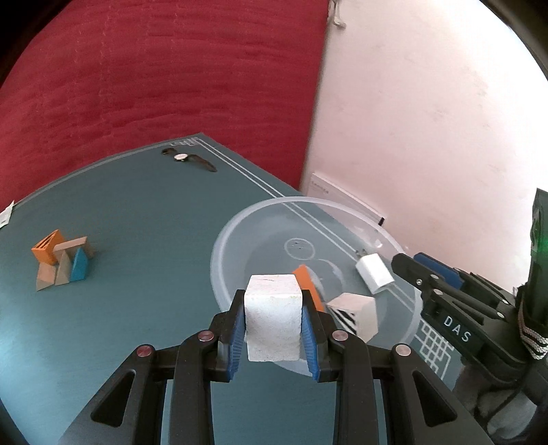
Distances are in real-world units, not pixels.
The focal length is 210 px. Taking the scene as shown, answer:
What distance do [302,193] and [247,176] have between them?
0.718m

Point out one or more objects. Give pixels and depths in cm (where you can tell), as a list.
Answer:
- white block (272,318): 11.1 cm
- table (154,205): 28.3 cm
- clear bowl (219,246)
- watch (188,157): 39.9 cm
- red cloth (171,68)
- pale wall (428,137): 49.3 cm

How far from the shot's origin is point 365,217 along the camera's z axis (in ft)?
0.904

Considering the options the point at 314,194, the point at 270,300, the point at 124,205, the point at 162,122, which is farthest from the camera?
the point at 314,194

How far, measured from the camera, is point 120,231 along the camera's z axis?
23.4 centimetres

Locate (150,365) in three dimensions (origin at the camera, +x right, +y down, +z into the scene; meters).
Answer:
(-0.046, 0.046, 0.058)

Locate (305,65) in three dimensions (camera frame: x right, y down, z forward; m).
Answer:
(0.116, -0.678, 0.606)

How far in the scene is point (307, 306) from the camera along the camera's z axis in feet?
0.345

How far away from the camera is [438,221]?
57.2 cm

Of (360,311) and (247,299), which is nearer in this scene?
(247,299)

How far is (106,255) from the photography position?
20.2 cm

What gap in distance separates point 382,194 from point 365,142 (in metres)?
0.209

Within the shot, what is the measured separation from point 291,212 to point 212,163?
0.233 m

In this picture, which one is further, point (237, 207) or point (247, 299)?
point (237, 207)

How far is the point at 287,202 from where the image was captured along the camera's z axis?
0.896ft

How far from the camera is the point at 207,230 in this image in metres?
0.260

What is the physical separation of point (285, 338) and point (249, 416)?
81 mm

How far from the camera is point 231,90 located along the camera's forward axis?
528 mm
